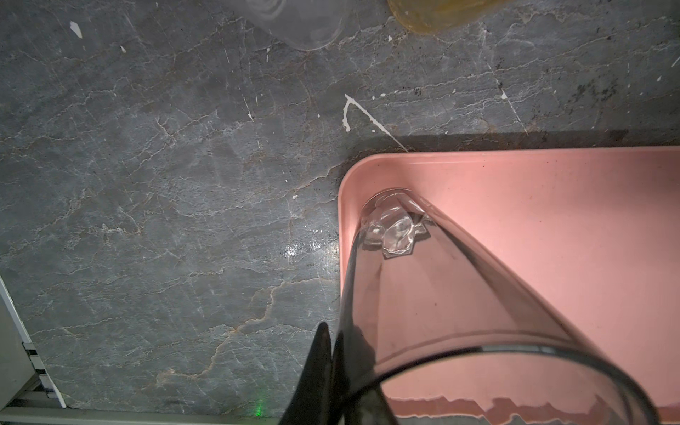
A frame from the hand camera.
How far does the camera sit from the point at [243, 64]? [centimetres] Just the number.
17.6

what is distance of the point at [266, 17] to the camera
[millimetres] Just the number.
167

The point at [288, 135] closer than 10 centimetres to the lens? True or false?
false

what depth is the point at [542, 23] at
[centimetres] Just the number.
16.3

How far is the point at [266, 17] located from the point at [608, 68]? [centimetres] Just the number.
24.6

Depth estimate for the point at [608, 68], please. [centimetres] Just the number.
17.0

